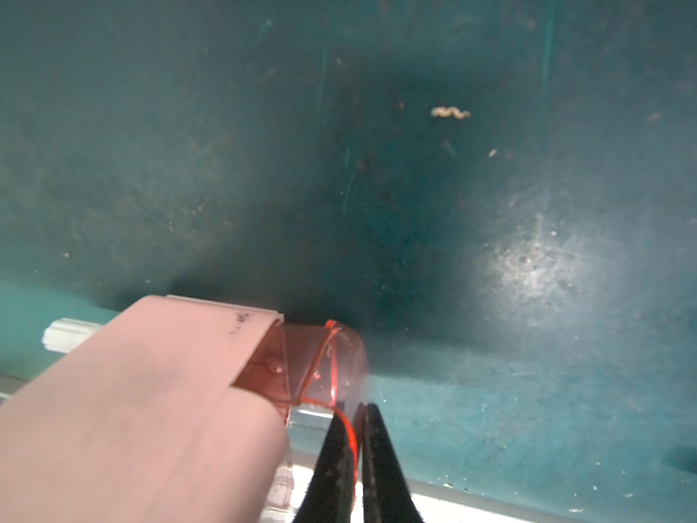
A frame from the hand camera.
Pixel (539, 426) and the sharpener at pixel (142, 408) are 12 centimeters apart.
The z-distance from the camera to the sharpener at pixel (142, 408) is 7 centimeters.
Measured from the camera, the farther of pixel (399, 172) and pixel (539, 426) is pixel (539, 426).
